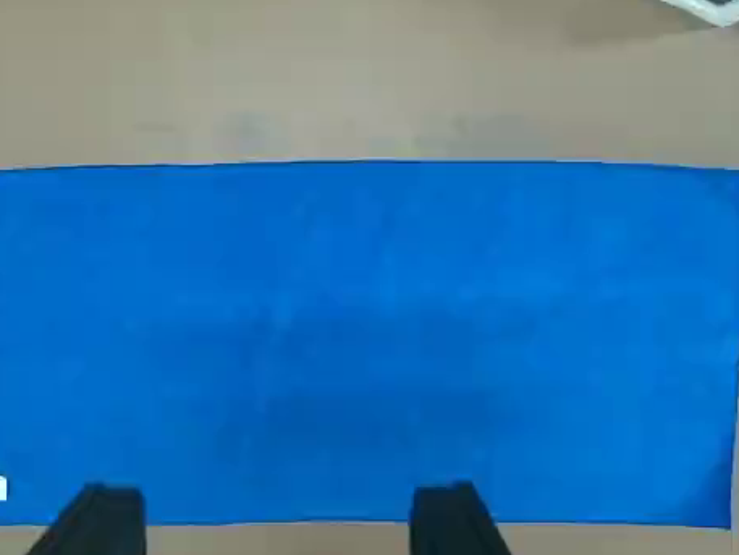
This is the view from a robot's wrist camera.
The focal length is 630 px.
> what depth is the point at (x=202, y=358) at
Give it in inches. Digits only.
22.6
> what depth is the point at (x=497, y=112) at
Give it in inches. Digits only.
22.6
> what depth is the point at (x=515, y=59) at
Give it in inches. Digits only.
22.5
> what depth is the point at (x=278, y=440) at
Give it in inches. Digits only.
23.1
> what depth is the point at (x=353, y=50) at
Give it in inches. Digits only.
22.0
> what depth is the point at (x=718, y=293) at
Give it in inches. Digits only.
23.8
